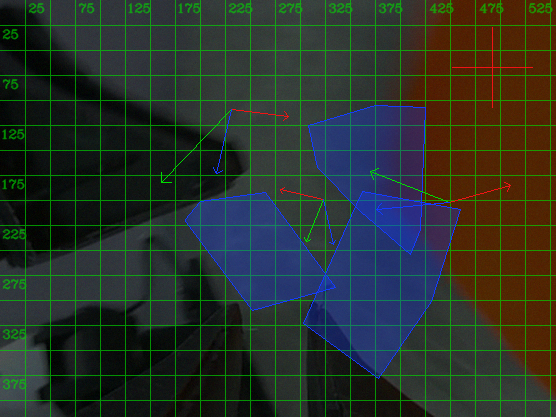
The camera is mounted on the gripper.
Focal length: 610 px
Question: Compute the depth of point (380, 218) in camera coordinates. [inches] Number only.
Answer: 13

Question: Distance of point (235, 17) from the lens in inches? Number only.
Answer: 19

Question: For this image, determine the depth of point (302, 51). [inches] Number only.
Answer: 16

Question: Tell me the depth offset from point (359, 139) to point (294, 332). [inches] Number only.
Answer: 3

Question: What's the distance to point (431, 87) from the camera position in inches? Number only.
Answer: 10

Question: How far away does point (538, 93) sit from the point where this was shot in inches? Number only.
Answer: 8

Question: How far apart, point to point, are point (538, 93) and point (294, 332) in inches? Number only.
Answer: 10

